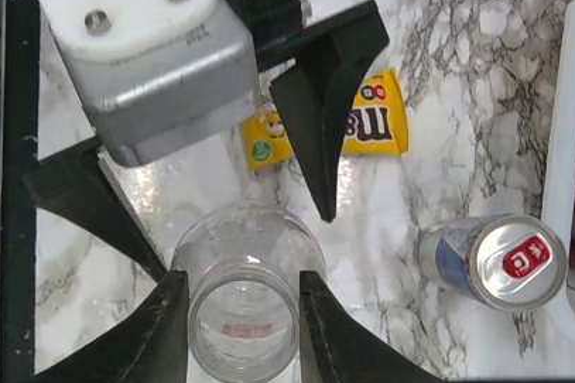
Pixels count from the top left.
Question: Taking x to grow rightward, would the offset dx = x_centre - x_object for the yellow candy bag seen at [376, 122] be negative or positive?
Answer: Negative.

Question: Hooking the soda can seen at [506, 260] and towing it rightward across the picture would take it which way, away from the centre or toward the centre?
Answer: Away from the centre.

